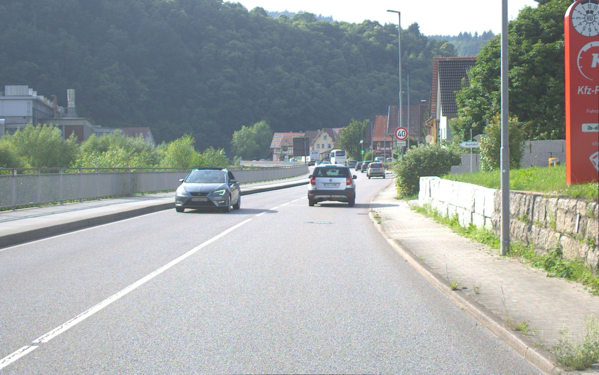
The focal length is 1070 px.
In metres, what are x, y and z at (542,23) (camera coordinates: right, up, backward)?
(10.99, 7.12, -47.85)

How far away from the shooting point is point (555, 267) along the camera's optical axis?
46.2ft

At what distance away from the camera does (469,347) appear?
9.31 metres

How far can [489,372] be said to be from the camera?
27.0ft

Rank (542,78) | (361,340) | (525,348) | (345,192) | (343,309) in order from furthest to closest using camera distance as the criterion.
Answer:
(542,78) → (345,192) → (343,309) → (361,340) → (525,348)

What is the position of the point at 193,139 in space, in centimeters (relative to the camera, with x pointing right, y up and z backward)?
(-577, 242, -5954)

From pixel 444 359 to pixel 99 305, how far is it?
456cm

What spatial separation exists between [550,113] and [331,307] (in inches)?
1415

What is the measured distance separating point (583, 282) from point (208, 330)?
199 inches

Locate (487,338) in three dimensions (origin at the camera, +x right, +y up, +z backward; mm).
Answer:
(1743, -1411, -9812)

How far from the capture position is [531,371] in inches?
322

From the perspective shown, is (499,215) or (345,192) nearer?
(499,215)

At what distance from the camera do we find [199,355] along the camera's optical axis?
28.7 feet

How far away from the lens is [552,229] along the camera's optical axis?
15.4 m

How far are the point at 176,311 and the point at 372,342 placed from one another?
2.64 m

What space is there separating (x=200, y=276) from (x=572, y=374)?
798cm

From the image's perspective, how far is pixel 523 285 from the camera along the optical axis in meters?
13.0

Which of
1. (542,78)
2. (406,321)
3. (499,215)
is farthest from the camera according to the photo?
(542,78)

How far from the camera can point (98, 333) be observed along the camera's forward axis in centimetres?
976

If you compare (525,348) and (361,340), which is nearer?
(525,348)

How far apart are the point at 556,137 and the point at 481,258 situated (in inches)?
1164

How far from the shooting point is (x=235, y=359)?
857cm
